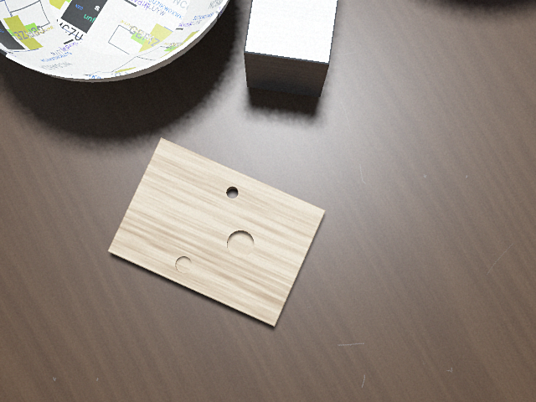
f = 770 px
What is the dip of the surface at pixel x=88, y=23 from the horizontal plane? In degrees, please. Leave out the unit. 0
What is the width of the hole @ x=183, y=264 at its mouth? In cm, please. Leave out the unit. 1.0
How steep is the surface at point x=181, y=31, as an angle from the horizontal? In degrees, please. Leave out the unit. 56
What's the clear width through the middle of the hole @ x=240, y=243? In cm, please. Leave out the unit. 1.6
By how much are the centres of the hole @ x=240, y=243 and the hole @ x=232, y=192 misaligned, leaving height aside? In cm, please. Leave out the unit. 3.1
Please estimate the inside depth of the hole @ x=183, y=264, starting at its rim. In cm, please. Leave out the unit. 0.4
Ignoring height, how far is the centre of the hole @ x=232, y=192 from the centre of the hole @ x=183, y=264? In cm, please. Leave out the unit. 5.2
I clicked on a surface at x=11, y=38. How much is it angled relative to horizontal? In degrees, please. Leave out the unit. 67
